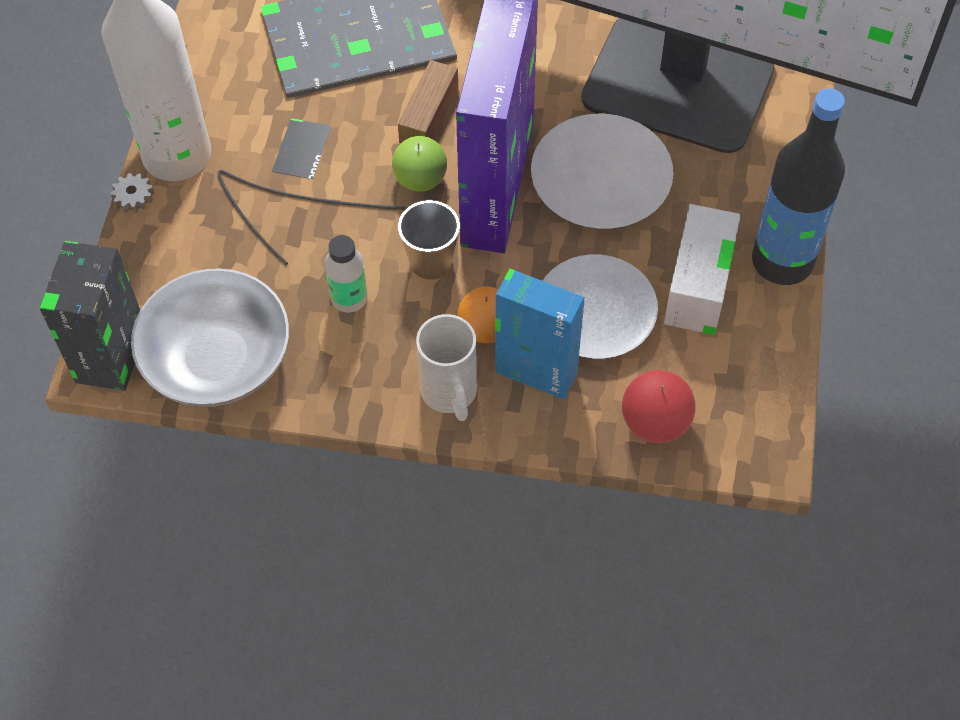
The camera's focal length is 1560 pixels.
Input: please estimate depth for the point at (x=304, y=50)
Options: 1.1 metres | 0.3 metres | 0.6 metres | 2.0 metres
Output: 2.0 metres
Input: please estimate depth for the point at (x=790, y=60)
Options: 4.1 metres | 1.9 metres
Output: 1.9 metres
Input: please estimate depth for the card at pixel (x=301, y=148)
Options: 2.0 metres | 0.9 metres | 4.2 metres
Output: 2.0 metres
Input: please estimate depth for the bottle at pixel (x=345, y=275)
Options: 3.9 metres | 8.4 metres | 18.1 metres | 1.8 metres
Output: 1.8 metres
